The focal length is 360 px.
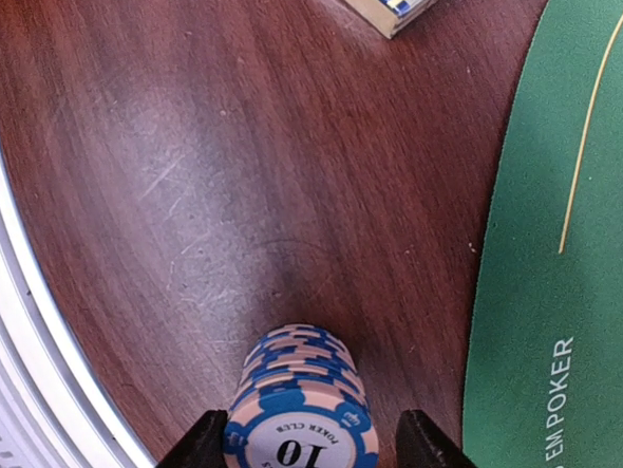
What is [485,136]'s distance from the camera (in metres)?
0.115

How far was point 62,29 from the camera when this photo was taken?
0.111 m

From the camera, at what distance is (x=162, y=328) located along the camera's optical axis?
0.404ft

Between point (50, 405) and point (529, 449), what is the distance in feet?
0.758

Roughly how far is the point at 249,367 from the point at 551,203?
0.403 ft

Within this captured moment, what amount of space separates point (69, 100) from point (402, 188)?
133 mm

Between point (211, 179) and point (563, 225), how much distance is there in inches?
5.23

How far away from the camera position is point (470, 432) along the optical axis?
0.125 meters

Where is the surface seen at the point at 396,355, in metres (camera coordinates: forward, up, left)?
(0.124, -0.044, -0.031)

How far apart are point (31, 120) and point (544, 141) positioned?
20.8 centimetres

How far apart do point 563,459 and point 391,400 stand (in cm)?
11.3

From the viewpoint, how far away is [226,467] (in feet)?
0.258

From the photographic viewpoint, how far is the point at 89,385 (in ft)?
0.415

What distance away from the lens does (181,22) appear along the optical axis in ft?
0.366

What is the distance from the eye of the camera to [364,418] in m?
0.076

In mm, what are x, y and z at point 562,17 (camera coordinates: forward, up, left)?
(107, 92, -107)

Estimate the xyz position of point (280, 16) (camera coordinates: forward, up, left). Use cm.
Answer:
(11.1, 7.7, 1.1)

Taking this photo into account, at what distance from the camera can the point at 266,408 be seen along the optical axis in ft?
0.246
